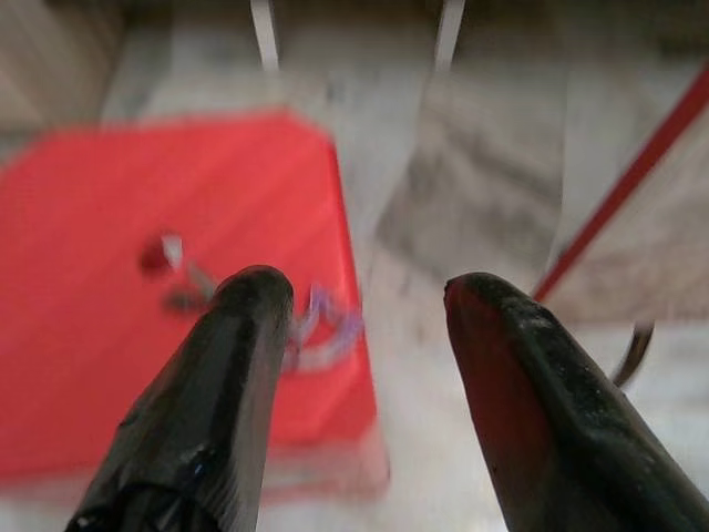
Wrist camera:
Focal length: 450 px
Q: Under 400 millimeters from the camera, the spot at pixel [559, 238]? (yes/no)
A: no
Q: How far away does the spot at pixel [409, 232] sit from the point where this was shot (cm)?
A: 84.7 centimeters or so.
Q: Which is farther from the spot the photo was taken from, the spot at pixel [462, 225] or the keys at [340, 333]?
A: The spot at pixel [462, 225] lies farther out.
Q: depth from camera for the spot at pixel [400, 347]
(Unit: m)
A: 0.735 meters, roughly.
